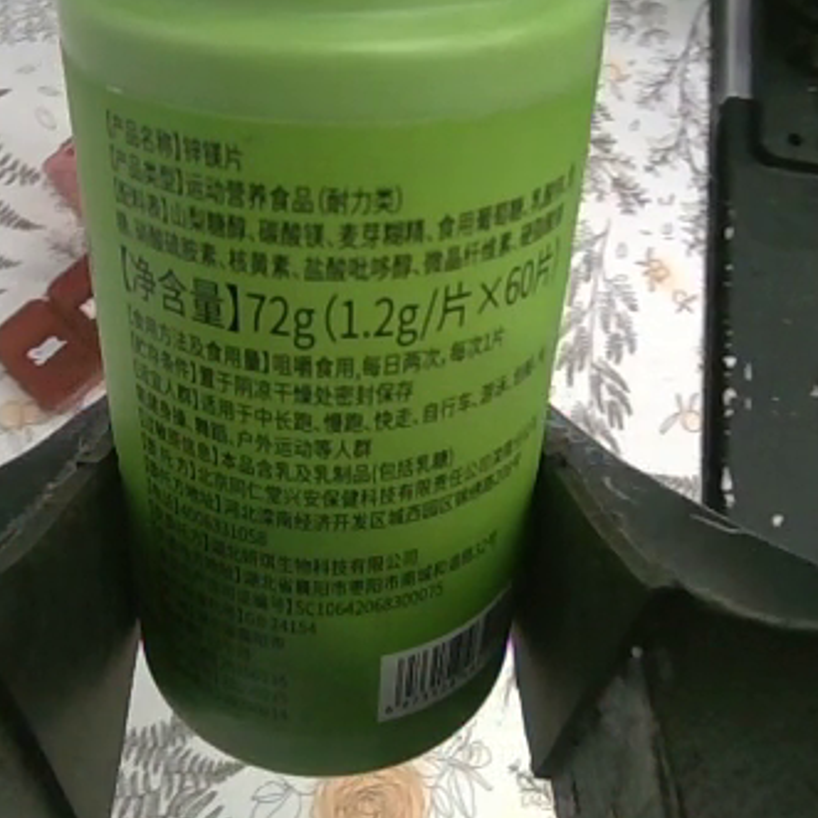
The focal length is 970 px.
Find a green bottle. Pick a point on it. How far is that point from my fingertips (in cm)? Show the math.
Where the fingertips would meet: pixel (324, 406), depth ≈ 14.9 cm
Green bottle: pixel (337, 25), depth ≈ 6.9 cm
Forward = object depth - fingertip depth = 6.9 - 14.9 = -8.0 cm
Right of the fingertips ≈ 0.2 cm
Down from the fingertips ≈ -3.7 cm
Straight-line distance = √(forward² + right² + down²) = √((-8.0)² + 0.2² + (-3.7)²) = 8.8 cm
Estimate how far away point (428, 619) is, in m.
0.101
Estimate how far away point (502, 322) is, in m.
0.085
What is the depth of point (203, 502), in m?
0.093
